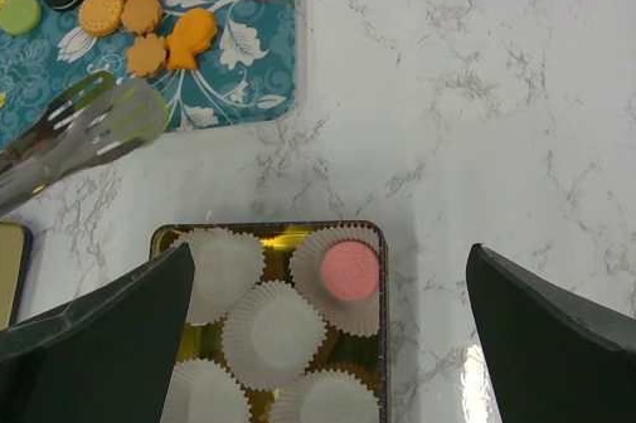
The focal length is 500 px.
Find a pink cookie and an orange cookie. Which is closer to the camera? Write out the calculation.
Pink cookie: at (350, 266), depth ≈ 36.7 cm
Orange cookie: at (101, 10), depth ≈ 47.2 cm
Depths: 36.7 < 47.2
Closer to the camera: pink cookie
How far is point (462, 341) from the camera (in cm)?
35.6
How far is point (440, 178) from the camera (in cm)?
38.9
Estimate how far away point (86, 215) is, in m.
0.437
